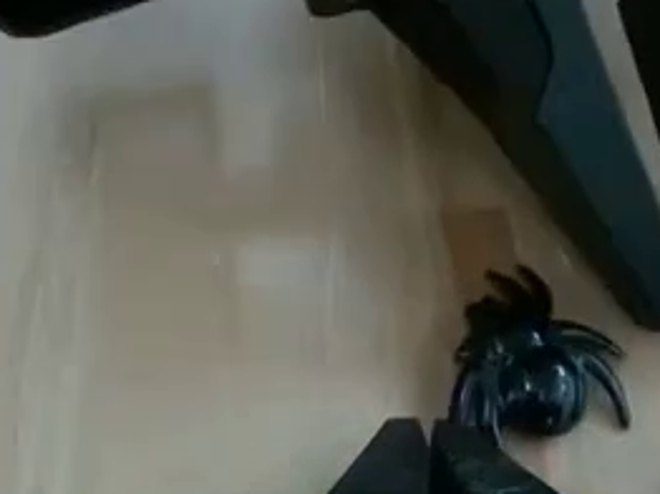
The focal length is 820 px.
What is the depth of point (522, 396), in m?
0.11
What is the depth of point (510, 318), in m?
0.12
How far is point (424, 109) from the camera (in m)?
0.14
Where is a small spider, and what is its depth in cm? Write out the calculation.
Location: (530, 351)
Opposite edges: (455, 360), (613, 341)
Span in the image = sqrt((613 - 455)^2 + (360 - 341)^2) = 159 px
Actual span ≈ 2.3 cm
Distance from the camera = focal length * actual span / span in the image = 820 * 2.3 / 159 = 11.9 cm
